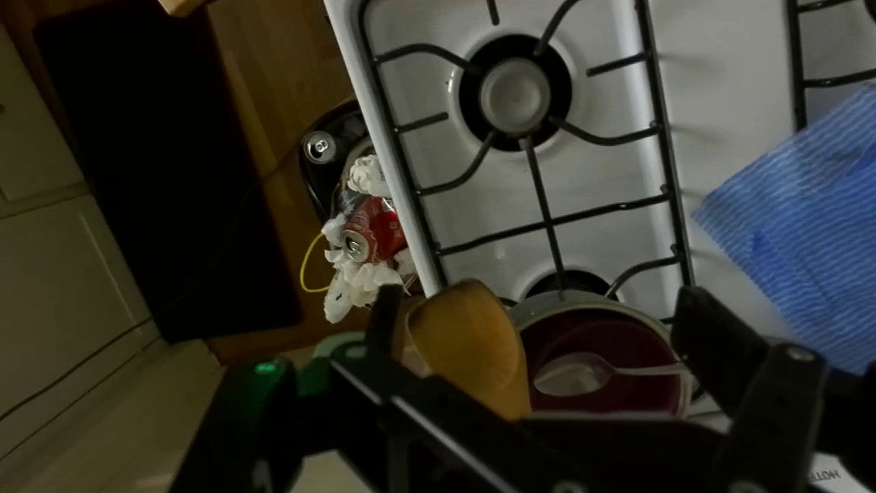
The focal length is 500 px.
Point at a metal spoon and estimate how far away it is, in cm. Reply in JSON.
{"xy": [579, 372], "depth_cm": 41.4}
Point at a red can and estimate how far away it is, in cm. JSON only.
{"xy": [372, 235], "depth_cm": 74.3}
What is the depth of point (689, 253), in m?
0.47
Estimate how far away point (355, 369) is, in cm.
10.9
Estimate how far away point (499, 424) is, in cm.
8.5
